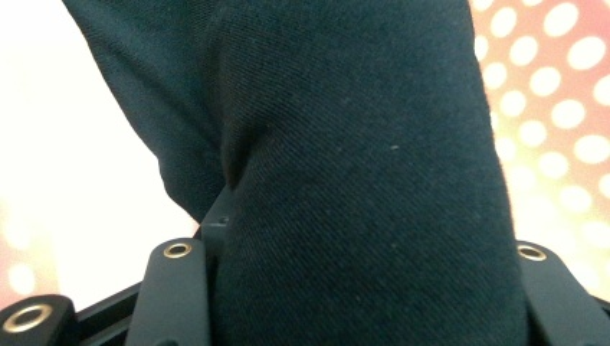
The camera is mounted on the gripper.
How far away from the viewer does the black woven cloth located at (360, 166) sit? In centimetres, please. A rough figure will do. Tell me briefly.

It's 6 cm away.

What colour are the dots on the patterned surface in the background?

The dots are white or cream.

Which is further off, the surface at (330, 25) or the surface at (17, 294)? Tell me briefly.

The farther one is the surface at (17, 294).

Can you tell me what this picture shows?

A close-up of dark fabric bunched up between the black parts of a gripper, with a bright white area and a polka-dot surface behind it.

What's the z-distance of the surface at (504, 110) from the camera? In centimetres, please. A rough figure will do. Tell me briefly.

The camera is 14 cm from the surface at (504, 110).

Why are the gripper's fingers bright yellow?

They aren't yellow; they're black.

